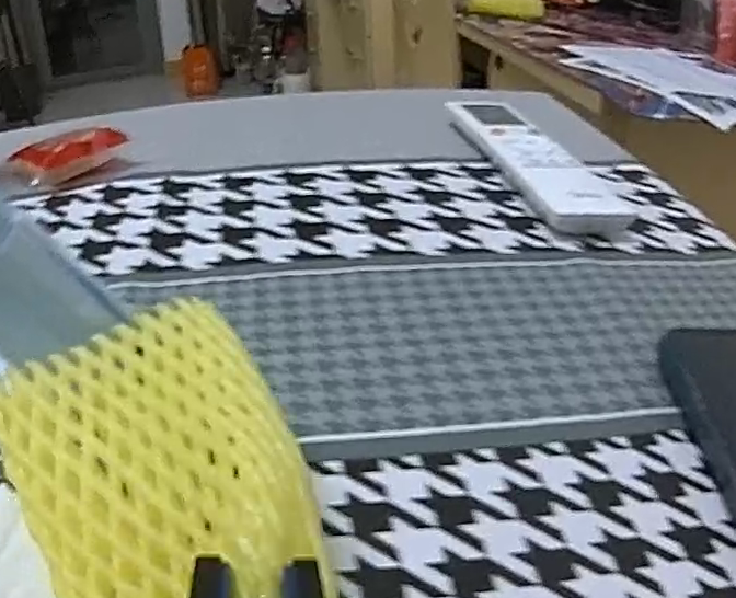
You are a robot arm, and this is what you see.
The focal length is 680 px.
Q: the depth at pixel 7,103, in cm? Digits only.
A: 303.5
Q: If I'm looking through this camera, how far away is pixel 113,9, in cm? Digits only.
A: 351.0
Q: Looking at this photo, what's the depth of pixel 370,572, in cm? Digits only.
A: 16.8
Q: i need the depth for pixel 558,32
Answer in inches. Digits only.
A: 35.3
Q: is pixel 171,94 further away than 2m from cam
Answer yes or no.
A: Yes
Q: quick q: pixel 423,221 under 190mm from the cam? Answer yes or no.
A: No
